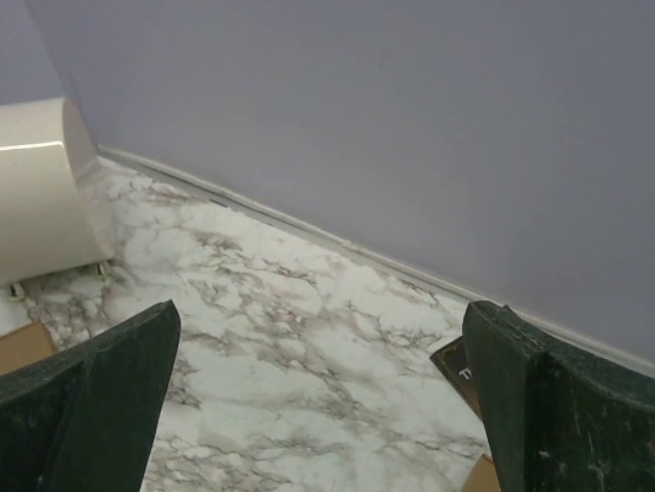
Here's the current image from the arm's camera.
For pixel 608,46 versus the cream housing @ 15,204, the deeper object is the cream housing @ 15,204.
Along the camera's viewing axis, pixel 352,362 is 67.8 cm out.
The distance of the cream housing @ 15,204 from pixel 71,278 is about 19.7 cm.
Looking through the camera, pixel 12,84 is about 87.1 cm away.
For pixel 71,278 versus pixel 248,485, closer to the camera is pixel 248,485.
